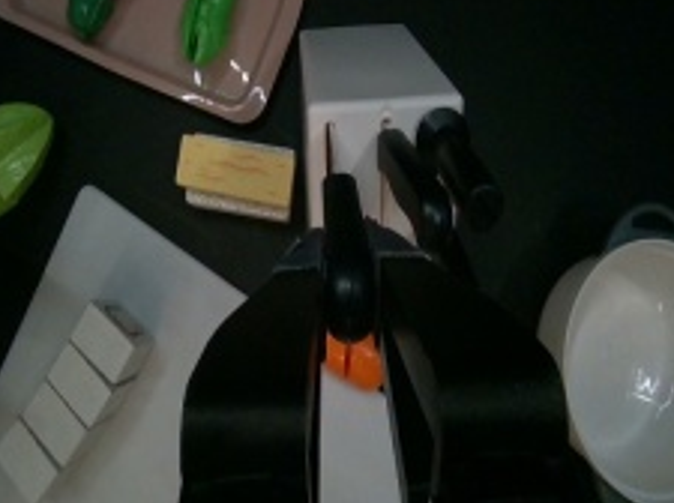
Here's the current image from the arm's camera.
[INFO] the black cleaver handle at (337, 258) → the cutting board at (58, 288) length (cm): 29.3
[INFO] the black cleaver handle or the white pot farther away: white pot
[INFO] estimated depth of the yellow block (cm): 31.3
[INFO] the yellow block span (cm): 7.6
